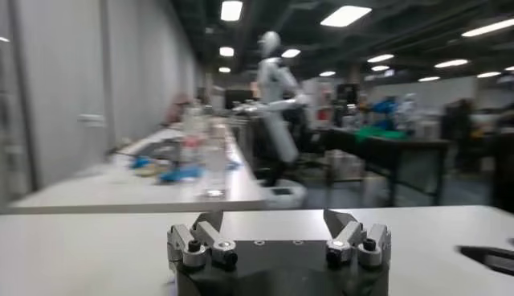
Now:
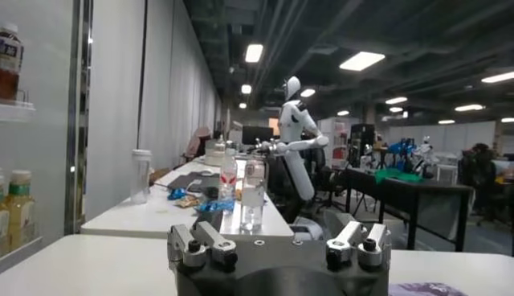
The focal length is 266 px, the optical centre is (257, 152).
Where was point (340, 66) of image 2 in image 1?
[323, 22]
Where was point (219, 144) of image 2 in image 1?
[194, 108]
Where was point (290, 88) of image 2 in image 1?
[266, 45]
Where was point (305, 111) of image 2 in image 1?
[283, 69]
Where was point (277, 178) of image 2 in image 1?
[260, 142]
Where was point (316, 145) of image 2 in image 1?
[295, 105]
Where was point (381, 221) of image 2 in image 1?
[363, 179]
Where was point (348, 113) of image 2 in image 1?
[333, 73]
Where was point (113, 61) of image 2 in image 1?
[66, 19]
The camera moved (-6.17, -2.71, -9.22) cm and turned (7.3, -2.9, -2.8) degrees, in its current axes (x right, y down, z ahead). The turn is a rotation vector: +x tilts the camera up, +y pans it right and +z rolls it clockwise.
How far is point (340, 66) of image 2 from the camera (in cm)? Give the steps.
Same point in image 1: (323, 22)
Lens distortion: small
Corrected for the turn = (323, 22) rotated by (-7.3, 2.9, 2.8) degrees = (339, 64)
Shift in y = 64 - 66 = -2 px, too small to triangulate
Estimated depth ≈ 695.4 cm
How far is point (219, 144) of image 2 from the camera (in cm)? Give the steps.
Same point in image 1: (194, 108)
Lens distortion: small
Corrected for the turn = (194, 108) rotated by (-7.3, 2.9, 2.8) degrees = (210, 140)
Shift in x = 210 - 219 = -9 px, too small to triangulate
Estimated depth ≈ 235.9 cm
